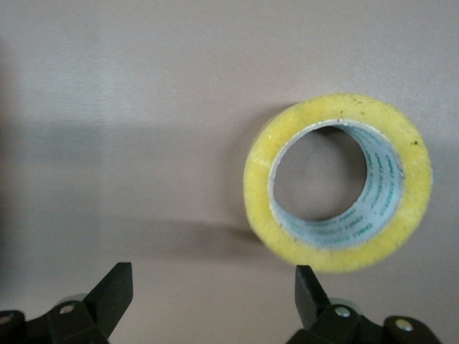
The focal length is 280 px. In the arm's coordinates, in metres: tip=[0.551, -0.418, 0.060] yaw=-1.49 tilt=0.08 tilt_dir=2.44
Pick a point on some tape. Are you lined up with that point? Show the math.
Tape: pixel (348, 241)
Going straight down, the gripper lands at: (223, 241)
Error right in the picture ≈ 0.085 m
Error up in the picture ≈ 0.014 m
Picture right, in the arm's axes = (cos(yaw), sin(yaw)) = (cos(-1.49), sin(-1.49)) = (0.081, -0.997)
Picture up, in the arm's axes = (-sin(yaw), cos(yaw)) = (0.997, 0.081)
Move = error right * picture right + error up * picture up = 0.085 * (0.081, -0.997) + 0.014 * (0.997, 0.081) = (0.021, -0.084) m
Target = tip + move = (0.551, -0.418) + (0.021, -0.084) = (0.572, -0.502) m
Length of the move = sqrt(0.021^2 + (-0.084)^2) = 0.087 m
Lined up (within 0.02 m)? 0.087 >= 0.02, so no
